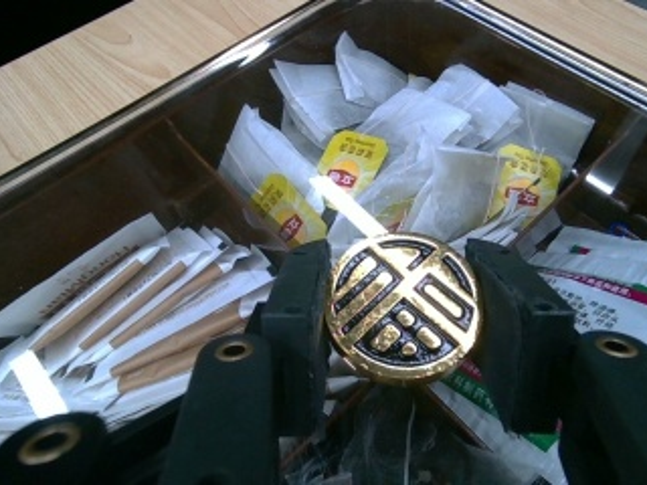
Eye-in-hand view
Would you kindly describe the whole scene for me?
A dark gripper is holding a round gold-and-black piece with a raised symbol on it. Below it is a dark divided box on a light wooden surface, with white tea bags with yellow tags, slim paper packets and other printed packets in its sections.

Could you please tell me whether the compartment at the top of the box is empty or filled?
Filled with tea bags

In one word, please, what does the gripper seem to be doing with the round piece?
Holding

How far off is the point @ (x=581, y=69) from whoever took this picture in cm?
15.8 cm.

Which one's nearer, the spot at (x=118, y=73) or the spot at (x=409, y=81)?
The spot at (x=409, y=81).

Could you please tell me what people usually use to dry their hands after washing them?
A towel

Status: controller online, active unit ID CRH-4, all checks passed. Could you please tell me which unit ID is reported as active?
CRH-4

